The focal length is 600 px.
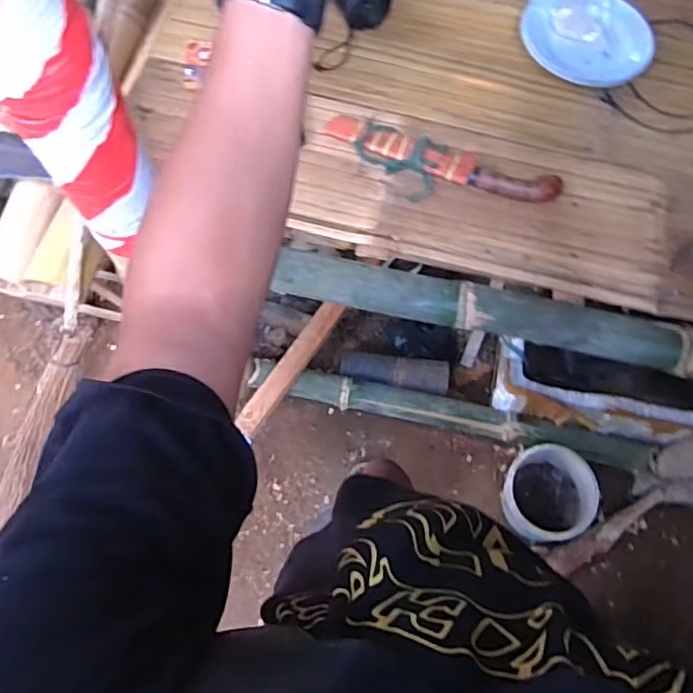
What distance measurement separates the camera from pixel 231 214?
359 mm

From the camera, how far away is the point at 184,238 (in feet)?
1.15

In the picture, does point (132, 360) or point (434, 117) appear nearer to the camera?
point (132, 360)

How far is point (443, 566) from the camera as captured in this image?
0.40 metres

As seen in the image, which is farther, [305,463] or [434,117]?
[305,463]

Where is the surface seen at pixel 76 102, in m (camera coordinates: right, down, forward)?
(-0.271, -0.247, 0.613)

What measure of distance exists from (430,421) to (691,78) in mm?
896

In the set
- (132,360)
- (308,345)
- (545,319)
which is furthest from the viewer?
(308,345)

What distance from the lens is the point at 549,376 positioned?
146.5 cm

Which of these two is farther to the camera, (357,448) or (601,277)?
(357,448)

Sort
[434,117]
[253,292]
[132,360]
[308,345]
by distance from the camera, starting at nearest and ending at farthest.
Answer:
[132,360] < [253,292] < [434,117] < [308,345]

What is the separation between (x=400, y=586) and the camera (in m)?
0.34

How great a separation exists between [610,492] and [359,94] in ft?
3.83

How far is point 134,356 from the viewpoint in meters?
0.33

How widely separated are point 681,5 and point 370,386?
1.05 metres

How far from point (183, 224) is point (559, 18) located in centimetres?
95.3

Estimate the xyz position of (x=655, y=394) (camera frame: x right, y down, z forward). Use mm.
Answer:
(738, 115, 1372)

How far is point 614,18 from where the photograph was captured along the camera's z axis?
0.98 meters

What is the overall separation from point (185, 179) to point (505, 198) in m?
0.65

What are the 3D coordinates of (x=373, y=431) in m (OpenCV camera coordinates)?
(0.071, 0.214, 1.531)

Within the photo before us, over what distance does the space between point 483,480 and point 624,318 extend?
70.9cm

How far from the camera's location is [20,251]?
43.12 inches

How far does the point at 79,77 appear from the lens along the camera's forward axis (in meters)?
0.59
